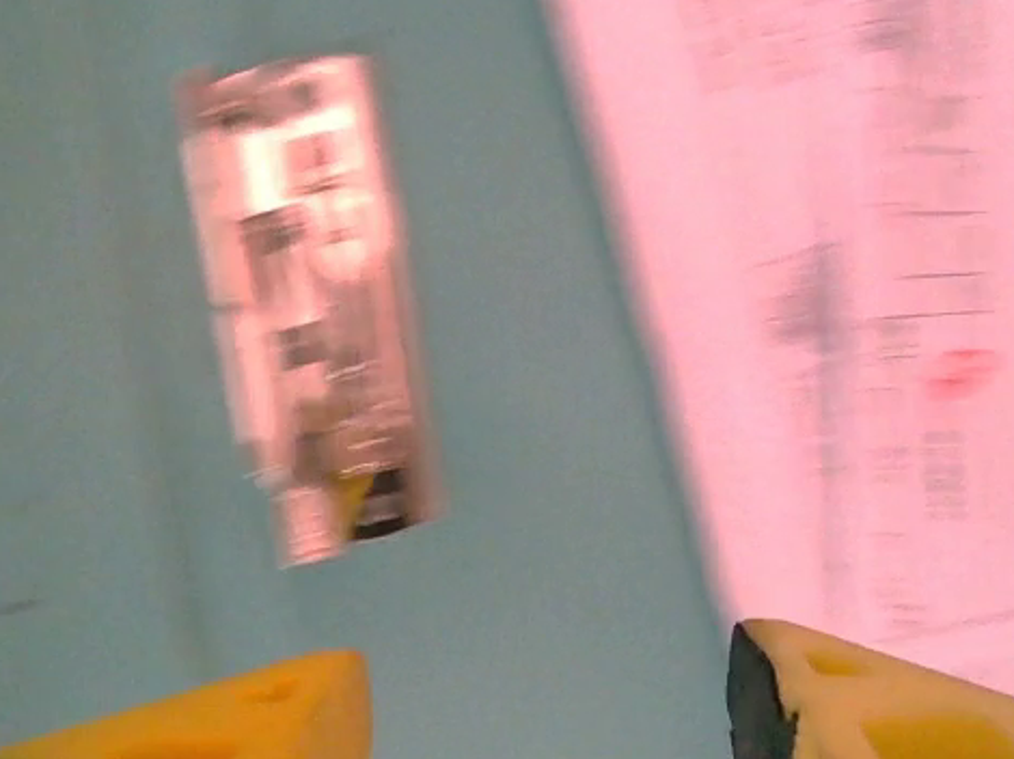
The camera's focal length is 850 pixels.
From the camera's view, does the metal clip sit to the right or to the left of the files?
Left
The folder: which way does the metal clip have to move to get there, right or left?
Right
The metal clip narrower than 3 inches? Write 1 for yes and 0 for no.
1
